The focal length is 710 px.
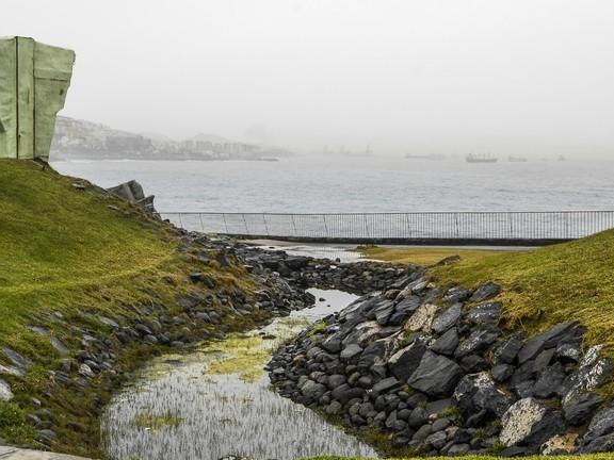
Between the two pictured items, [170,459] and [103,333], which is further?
[103,333]

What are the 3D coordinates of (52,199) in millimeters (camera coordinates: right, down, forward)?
(-11597, -1385, 32211)

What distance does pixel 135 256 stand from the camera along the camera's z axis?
1176 inches

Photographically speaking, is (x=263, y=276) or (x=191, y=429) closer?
(x=191, y=429)

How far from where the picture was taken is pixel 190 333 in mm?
24543

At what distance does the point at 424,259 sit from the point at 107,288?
2326cm

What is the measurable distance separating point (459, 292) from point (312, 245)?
34827 millimetres

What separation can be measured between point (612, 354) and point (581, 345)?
0.99 m

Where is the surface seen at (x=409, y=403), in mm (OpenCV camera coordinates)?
(2191, 3692, 15181)

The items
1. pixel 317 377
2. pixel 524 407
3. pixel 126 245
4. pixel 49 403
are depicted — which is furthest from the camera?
pixel 126 245

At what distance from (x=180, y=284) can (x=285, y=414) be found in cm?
1253

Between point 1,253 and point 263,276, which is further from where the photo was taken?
point 263,276

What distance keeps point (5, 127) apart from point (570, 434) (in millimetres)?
31344

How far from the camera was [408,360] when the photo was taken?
54.0 ft

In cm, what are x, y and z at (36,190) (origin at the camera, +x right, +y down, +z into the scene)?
(-1239, -183, 3235)

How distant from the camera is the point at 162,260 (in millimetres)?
30226

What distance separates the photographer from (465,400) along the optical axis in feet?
45.8

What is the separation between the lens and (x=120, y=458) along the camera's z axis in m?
13.6

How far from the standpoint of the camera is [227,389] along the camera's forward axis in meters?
18.9

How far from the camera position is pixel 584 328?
1377 centimetres

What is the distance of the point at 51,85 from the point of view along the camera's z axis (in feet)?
119

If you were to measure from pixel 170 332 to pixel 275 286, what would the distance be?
36.2ft

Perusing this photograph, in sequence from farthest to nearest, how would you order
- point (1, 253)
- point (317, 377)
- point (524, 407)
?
point (1, 253)
point (317, 377)
point (524, 407)
